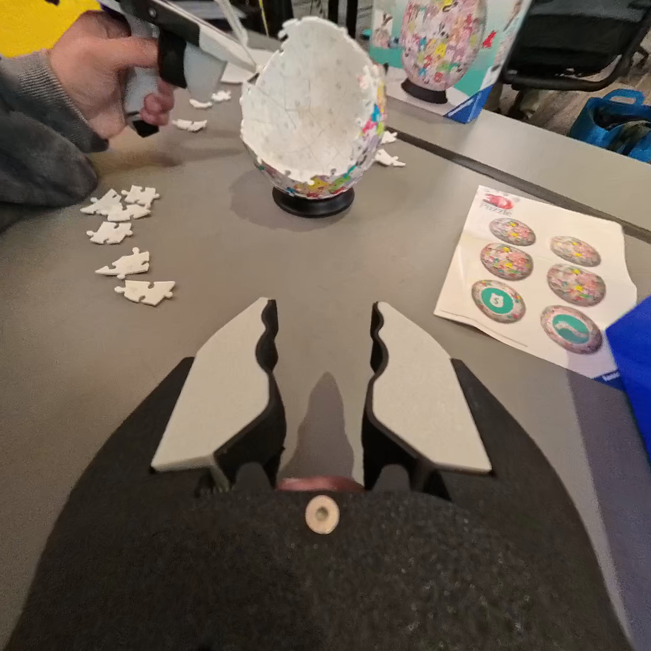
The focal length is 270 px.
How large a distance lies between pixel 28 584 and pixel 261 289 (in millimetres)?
207

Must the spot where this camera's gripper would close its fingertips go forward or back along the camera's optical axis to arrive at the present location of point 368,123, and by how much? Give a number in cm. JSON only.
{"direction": "forward", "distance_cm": 7.0}

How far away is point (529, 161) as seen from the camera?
0.36m

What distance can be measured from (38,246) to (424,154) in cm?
43.7

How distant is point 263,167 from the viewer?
0.24 meters

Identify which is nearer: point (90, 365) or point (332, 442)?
point (332, 442)

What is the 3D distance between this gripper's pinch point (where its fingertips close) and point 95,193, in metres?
0.32

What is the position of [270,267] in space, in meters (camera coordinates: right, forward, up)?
(-0.050, 0.247, 0.052)

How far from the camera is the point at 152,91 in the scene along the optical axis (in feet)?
0.95

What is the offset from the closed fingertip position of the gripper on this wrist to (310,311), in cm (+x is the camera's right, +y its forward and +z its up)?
(-1.2, 8.1, 0.2)

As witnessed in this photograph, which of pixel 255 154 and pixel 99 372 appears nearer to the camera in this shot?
pixel 99 372

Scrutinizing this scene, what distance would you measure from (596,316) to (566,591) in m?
0.27

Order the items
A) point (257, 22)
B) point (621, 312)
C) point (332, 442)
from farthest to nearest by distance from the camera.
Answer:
1. point (257, 22)
2. point (621, 312)
3. point (332, 442)

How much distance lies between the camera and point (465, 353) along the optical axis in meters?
0.21

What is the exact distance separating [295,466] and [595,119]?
2279 millimetres

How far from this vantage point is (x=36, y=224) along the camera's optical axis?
0.27 meters

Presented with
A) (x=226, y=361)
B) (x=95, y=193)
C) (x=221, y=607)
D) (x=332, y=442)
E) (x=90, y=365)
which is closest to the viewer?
(x=221, y=607)

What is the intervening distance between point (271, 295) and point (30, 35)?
49.8cm

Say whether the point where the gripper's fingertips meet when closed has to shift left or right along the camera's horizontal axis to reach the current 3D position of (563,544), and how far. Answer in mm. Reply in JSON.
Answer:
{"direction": "right", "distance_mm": 43}

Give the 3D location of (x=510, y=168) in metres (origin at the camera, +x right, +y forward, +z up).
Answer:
(0.235, 0.348, 0.200)

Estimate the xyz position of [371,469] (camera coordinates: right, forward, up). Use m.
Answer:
(0.027, 0.162, -0.085)

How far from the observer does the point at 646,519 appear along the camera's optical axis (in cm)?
15.4

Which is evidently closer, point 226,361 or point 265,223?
point 226,361

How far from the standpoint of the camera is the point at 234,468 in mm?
65

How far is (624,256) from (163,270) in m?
0.44

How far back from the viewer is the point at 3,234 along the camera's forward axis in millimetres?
259

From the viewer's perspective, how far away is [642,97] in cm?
142.6
